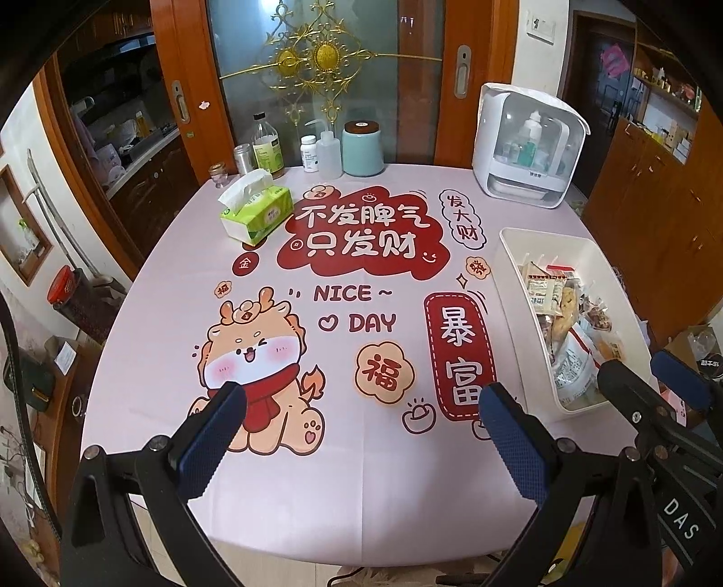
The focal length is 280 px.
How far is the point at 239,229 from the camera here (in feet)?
1.66

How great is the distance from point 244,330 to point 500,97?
69.5 centimetres

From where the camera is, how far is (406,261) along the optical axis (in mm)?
494

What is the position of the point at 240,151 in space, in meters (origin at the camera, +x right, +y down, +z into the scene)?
(-0.322, -0.420, 0.621)

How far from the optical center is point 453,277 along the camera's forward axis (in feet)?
1.54

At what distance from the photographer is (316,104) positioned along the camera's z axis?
0.61m

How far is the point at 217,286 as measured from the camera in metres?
0.48

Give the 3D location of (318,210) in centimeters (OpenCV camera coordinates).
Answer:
(-9.2, -21.4, 59.5)

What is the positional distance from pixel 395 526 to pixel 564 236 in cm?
54.8

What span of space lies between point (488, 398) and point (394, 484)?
10.10 inches

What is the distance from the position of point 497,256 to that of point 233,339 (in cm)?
46.1

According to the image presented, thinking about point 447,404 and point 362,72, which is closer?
point 447,404

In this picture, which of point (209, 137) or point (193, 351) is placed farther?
point (209, 137)

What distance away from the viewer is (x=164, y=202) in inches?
52.35

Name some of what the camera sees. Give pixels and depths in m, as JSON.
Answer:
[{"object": "worktop", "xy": [362, 497], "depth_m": 0.278}]

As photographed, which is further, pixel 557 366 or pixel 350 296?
pixel 350 296

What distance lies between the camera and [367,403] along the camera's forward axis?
13.77 inches

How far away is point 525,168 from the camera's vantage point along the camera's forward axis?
51.7 centimetres
